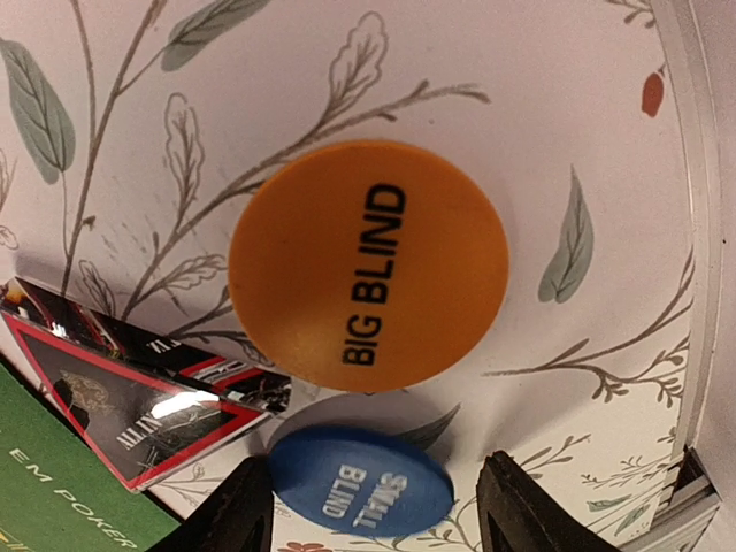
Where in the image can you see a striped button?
Not found.
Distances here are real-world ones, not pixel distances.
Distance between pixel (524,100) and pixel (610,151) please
2.0 centimetres.
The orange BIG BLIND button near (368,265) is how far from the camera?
6.3 centimetres.
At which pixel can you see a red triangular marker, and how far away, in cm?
(127,403), 6.8 centimetres
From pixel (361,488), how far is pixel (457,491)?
3.5 centimetres.
